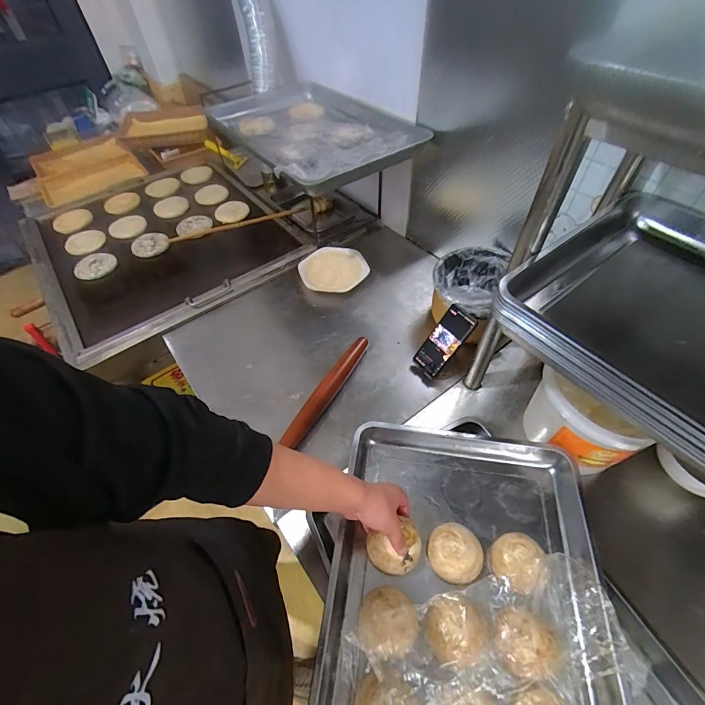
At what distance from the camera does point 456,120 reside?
1.093 metres

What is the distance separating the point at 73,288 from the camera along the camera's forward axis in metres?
1.200

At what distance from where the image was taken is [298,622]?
1358 millimetres

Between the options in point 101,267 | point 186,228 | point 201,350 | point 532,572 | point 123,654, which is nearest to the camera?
point 123,654

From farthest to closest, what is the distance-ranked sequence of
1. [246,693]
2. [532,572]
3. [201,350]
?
[201,350] → [532,572] → [246,693]

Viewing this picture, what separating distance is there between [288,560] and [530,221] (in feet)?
4.909

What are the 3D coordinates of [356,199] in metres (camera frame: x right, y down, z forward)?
(0.017, -0.667, 1.570)

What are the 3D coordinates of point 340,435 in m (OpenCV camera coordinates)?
(-0.028, 0.186, 0.806)

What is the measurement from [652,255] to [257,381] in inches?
34.20

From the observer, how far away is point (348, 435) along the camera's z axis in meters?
0.806

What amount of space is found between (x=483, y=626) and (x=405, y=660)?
120 mm

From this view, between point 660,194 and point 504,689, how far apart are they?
0.799 m

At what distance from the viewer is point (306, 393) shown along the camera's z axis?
88.1cm

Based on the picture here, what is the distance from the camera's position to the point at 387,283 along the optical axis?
3.842ft

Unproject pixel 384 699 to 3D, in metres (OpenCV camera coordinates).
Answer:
(0.041, 0.451, 0.468)

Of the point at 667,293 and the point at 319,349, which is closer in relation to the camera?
the point at 667,293

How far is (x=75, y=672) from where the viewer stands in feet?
0.683

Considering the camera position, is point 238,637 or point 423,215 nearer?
point 238,637

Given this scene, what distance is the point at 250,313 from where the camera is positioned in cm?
108.9

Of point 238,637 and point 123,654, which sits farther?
point 238,637

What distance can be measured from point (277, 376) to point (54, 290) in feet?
2.575

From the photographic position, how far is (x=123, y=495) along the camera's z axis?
29.8 centimetres

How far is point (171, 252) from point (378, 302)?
2.660ft
